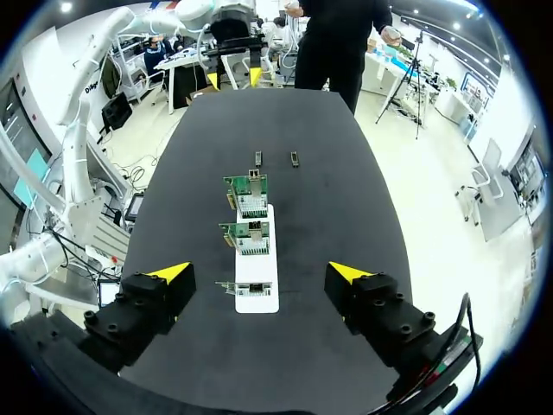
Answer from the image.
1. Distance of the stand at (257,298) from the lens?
305 millimeters
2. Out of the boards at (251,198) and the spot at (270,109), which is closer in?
the boards at (251,198)
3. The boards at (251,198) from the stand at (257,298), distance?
186 millimeters
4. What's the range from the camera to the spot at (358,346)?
235 millimeters
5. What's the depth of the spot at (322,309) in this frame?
287 millimeters
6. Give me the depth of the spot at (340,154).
483 millimeters
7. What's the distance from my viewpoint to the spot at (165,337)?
254 millimeters
